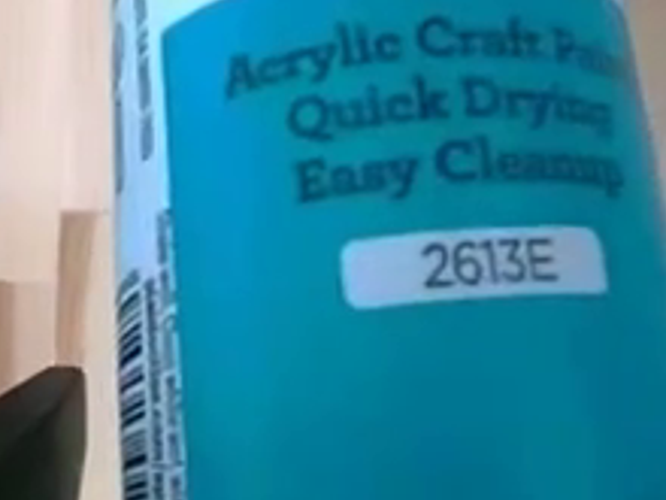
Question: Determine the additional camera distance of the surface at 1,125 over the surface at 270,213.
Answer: The surface at 1,125 is farther by 28.9cm.

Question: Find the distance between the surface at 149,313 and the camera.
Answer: The surface at 149,313 sits about 6.9cm away.

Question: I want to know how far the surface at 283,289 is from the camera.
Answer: Approximately 6.3cm.

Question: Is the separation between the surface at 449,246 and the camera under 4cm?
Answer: no

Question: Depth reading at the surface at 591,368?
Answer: Its depth is about 6.3cm.

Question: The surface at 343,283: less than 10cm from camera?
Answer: yes

